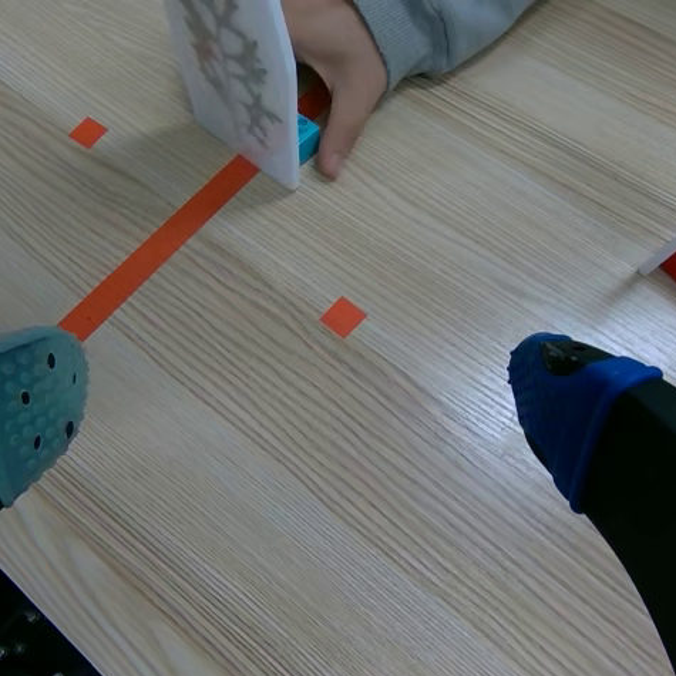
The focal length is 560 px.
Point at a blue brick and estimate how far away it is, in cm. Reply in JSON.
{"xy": [309, 138], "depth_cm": 35.0}
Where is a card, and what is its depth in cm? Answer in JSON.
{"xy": [231, 78], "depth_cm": 30.6}
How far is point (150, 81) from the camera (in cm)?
38.8
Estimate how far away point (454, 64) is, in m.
0.378
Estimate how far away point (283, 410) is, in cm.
30.2
